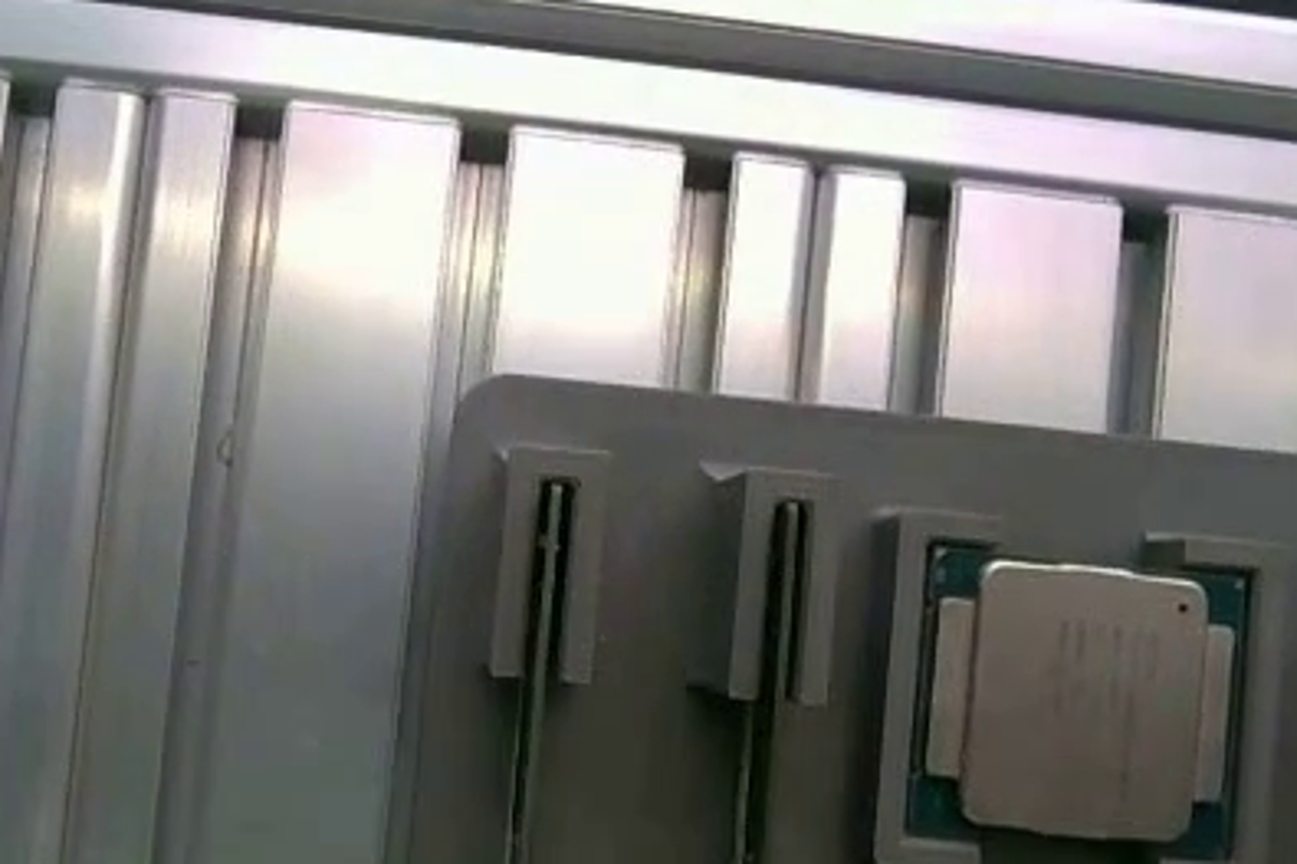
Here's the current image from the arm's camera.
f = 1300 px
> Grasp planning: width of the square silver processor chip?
About 0.038 metres.
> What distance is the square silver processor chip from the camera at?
About 0.206 metres.
